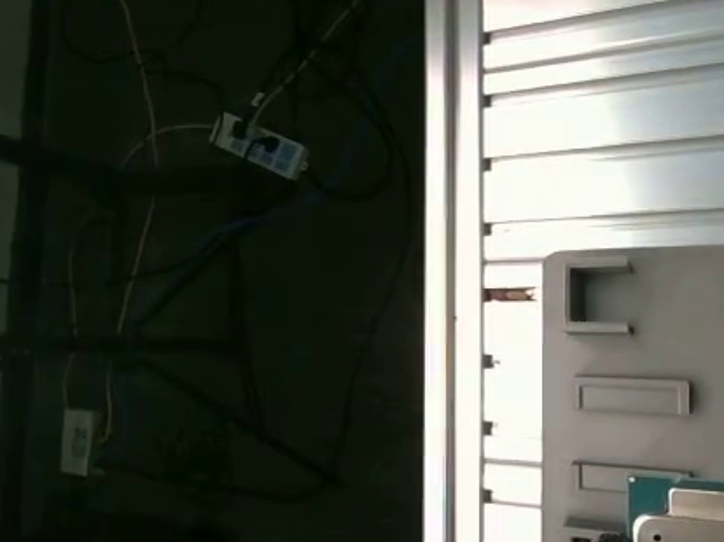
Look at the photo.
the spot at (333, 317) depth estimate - 1242 mm
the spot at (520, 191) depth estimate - 396 mm
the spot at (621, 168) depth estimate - 378 mm
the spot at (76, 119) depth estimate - 1507 mm
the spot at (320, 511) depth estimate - 1209 mm
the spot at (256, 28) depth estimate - 1346 mm
